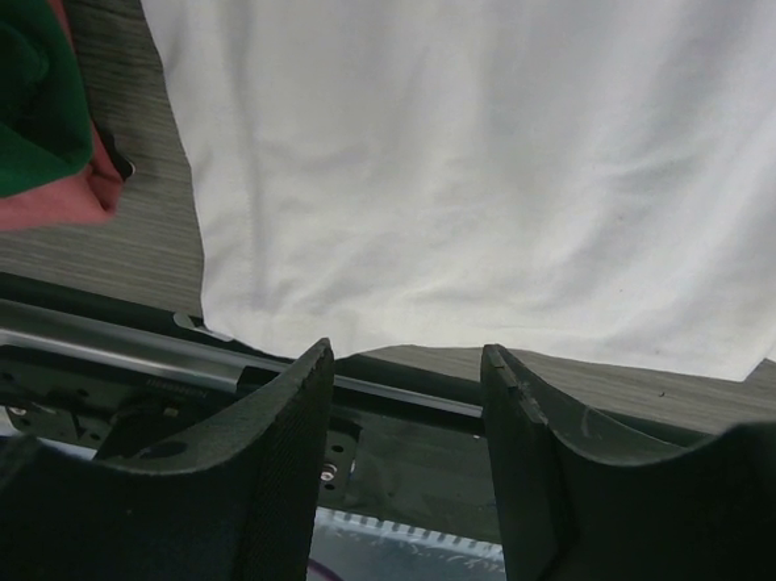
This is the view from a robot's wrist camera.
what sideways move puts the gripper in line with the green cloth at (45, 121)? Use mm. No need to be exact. 103 to the left
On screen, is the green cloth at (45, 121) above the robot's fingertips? yes
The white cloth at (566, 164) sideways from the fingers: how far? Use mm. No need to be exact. 56 to the right
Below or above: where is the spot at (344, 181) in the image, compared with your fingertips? above
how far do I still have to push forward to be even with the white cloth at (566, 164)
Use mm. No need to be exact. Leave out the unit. 71
